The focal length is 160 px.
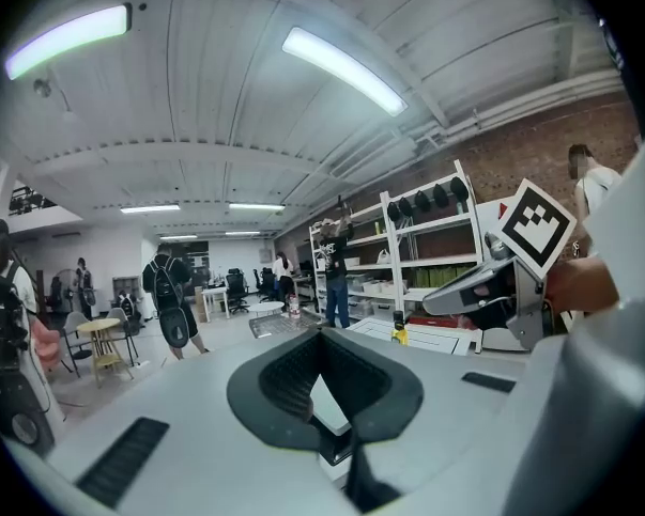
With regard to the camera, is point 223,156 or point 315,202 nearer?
point 223,156

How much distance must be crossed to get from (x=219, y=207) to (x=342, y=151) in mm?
3193

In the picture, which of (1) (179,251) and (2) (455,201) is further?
(1) (179,251)

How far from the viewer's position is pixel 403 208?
1.80 meters

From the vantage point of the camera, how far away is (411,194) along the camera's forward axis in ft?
5.69

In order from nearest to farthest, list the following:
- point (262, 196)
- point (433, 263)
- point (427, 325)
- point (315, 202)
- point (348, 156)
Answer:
point (433, 263) → point (427, 325) → point (348, 156) → point (262, 196) → point (315, 202)

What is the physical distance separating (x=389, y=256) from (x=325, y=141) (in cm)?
191.7

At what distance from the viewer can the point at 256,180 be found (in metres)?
2.88

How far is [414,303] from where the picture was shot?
225.5cm

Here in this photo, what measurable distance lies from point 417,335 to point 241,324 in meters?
3.60

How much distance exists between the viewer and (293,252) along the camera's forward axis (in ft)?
18.74

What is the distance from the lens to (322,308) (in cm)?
356.5

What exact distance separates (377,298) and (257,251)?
4497mm

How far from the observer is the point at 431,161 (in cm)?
195.3

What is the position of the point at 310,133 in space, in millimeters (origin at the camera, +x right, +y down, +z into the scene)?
(-155, -1706, 1857)

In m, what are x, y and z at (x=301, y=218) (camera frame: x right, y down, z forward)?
(-0.705, -1.307, 5.198)

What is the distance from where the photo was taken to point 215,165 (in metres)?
2.11

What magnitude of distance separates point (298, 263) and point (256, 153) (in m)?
3.53

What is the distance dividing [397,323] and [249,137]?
2517mm

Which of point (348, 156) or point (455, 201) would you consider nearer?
point (455, 201)

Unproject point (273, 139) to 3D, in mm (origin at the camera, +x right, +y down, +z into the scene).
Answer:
(-679, -1646, 1872)

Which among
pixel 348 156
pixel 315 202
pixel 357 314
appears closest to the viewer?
pixel 348 156

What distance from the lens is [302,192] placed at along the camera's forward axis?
3.77m
